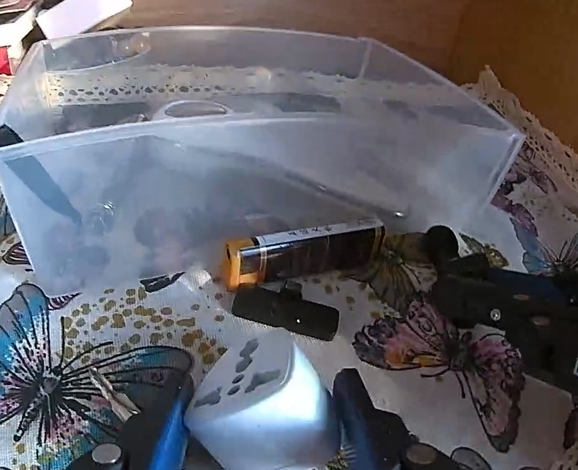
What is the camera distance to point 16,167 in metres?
0.10

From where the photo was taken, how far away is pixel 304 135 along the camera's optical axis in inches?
5.41

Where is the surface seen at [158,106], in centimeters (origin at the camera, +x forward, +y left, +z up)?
(28.6, 10.1, 10.4)

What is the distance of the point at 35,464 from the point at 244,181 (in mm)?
125

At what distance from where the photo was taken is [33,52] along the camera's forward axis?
0.546 ft

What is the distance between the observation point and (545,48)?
1.128 feet

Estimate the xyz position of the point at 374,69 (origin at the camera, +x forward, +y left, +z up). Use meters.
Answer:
(0.295, -0.070, 0.137)

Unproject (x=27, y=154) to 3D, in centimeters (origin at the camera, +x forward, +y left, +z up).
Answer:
(9.5, 7.6, 2.6)

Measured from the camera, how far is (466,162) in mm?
192

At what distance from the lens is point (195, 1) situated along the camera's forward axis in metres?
0.33

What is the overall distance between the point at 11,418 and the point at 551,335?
0.18 metres

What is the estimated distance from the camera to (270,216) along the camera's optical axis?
16.4cm

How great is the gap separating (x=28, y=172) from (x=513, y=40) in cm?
50.9

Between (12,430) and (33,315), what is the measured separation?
49 mm

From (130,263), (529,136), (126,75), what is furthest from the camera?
(529,136)

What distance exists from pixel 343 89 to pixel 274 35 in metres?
0.11

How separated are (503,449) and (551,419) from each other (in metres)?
0.04

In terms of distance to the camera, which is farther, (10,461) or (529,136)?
(529,136)

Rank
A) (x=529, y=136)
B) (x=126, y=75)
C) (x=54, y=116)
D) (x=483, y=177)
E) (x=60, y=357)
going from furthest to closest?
1. (x=529, y=136)
2. (x=126, y=75)
3. (x=54, y=116)
4. (x=483, y=177)
5. (x=60, y=357)

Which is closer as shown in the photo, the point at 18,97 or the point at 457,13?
the point at 18,97

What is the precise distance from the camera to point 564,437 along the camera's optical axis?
13.0cm

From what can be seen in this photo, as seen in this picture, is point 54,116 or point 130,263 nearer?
point 130,263

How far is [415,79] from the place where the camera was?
10.12 inches
